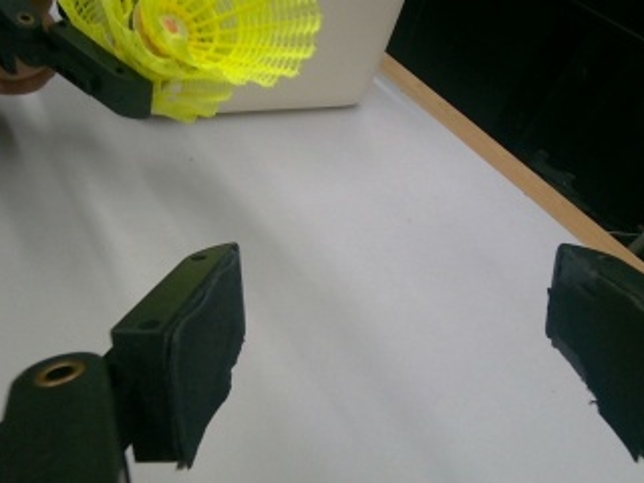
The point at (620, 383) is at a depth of 7.0 cm.
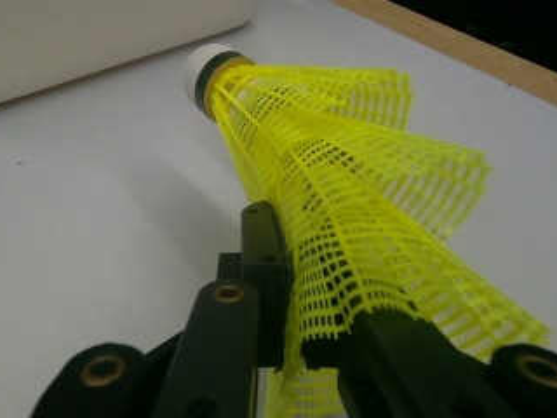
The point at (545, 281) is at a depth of 17.5 cm.
